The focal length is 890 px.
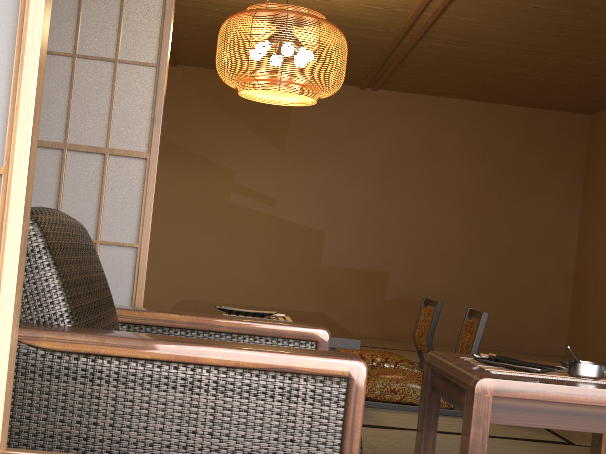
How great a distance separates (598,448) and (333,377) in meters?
1.04

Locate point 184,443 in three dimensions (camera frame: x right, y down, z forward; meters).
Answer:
(-0.23, 0.42, 1.72)

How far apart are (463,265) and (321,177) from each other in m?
1.70

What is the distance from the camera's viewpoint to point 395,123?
8.97 metres

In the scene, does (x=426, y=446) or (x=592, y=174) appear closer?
(x=426, y=446)

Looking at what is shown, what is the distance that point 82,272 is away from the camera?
2072 millimetres

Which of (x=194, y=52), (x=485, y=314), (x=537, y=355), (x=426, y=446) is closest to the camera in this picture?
(x=426, y=446)

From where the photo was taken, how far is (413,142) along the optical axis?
29.5 feet

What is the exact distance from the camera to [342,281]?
8.88 metres

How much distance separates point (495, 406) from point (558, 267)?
7.45 m

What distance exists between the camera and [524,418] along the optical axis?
6.31 ft

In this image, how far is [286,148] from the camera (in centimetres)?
889

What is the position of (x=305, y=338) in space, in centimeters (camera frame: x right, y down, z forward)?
(1, 32, 249)

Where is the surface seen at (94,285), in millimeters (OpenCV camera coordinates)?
(-507, 143, 2162)

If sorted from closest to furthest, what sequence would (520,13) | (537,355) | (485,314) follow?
(485,314) → (520,13) → (537,355)

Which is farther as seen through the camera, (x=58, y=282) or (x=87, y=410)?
(x=58, y=282)

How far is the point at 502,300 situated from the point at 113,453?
302 inches

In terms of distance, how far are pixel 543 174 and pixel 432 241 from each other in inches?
52.7

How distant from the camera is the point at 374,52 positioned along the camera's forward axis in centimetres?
747

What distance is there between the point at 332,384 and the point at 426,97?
7526 millimetres

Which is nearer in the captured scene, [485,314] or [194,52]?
[485,314]

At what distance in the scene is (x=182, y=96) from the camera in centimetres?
883

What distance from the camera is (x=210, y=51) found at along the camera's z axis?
26.6 feet
